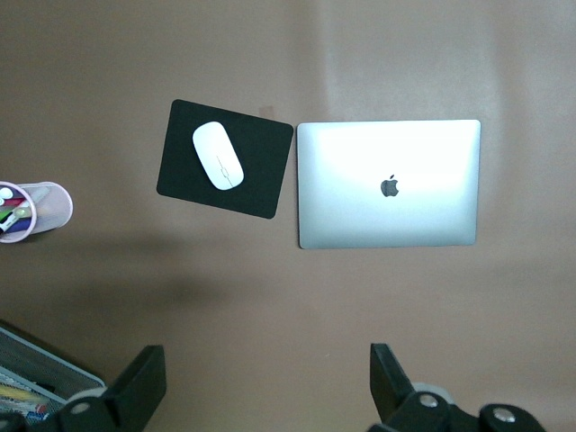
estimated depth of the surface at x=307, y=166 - 22.9 inches
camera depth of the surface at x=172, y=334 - 24.9 inches
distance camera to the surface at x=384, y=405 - 4.9 inches
